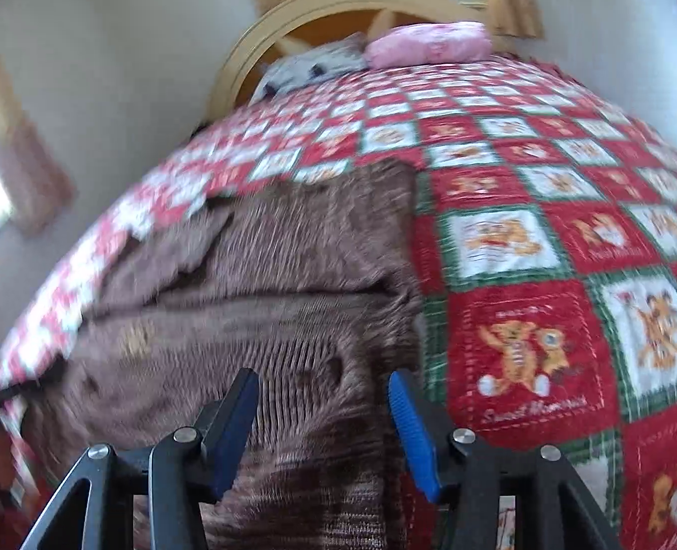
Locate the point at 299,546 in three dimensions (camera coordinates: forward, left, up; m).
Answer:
(0.089, 0.014, -0.110)

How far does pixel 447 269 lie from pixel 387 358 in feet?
0.26

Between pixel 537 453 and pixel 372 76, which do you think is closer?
pixel 537 453

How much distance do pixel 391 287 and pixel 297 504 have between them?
125 mm

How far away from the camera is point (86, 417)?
0.19 metres

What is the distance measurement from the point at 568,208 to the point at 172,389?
34.7cm

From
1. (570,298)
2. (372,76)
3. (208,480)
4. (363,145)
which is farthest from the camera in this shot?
(372,76)

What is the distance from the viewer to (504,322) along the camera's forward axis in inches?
5.90

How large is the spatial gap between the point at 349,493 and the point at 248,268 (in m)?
0.20

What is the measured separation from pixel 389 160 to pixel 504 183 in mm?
118

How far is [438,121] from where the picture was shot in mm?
446

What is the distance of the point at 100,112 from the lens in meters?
1.33

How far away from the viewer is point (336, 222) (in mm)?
256

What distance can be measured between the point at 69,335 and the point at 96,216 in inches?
59.37

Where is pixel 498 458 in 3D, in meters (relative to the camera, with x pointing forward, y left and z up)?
(0.061, -0.042, -0.046)

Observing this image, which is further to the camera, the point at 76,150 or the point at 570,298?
the point at 76,150

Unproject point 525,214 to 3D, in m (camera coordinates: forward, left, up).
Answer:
(0.217, -0.154, 0.052)

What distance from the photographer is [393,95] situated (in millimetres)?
654

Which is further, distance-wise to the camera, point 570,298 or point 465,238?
point 465,238

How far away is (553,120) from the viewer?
0.38m

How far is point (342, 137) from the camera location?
1.561 feet

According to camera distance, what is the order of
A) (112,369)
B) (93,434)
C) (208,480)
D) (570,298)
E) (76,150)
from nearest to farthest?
1. (208,480)
2. (570,298)
3. (93,434)
4. (112,369)
5. (76,150)

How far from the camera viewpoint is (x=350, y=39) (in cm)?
130.4
